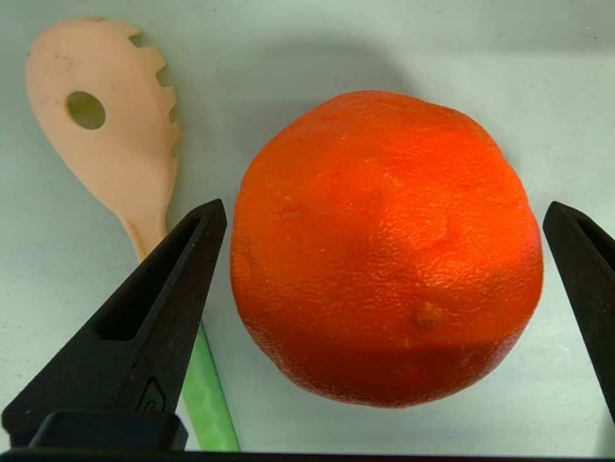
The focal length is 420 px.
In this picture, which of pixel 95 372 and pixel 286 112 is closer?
pixel 95 372

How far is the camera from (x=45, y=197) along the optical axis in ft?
0.480

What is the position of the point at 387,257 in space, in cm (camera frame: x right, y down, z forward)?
(1.3, 0.4, 6.6)

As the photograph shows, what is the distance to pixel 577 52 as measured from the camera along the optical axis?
0.122 meters

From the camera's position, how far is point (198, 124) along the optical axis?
136mm

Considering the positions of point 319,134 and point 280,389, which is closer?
point 319,134

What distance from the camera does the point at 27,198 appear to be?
147 mm

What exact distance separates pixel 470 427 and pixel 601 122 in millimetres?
130

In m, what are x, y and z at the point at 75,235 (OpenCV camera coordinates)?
(-0.079, 0.002, 0.150)

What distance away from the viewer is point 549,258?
14.3 cm

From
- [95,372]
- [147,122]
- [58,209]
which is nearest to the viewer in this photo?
[95,372]

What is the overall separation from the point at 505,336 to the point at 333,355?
3.6cm

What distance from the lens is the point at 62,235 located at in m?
0.150

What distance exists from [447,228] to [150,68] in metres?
0.093

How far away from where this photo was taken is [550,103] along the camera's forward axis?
128 millimetres

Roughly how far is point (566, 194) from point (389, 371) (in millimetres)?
101

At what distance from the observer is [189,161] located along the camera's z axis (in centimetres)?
14.0

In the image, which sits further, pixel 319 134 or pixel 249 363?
pixel 249 363

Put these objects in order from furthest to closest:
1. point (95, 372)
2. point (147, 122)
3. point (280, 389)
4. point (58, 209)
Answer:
point (280, 389), point (58, 209), point (147, 122), point (95, 372)

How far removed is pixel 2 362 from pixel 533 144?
21.0 centimetres

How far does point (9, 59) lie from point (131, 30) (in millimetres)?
44

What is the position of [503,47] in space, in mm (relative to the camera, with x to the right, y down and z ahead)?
(60, -57, 123)

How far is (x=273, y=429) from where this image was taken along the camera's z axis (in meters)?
0.175
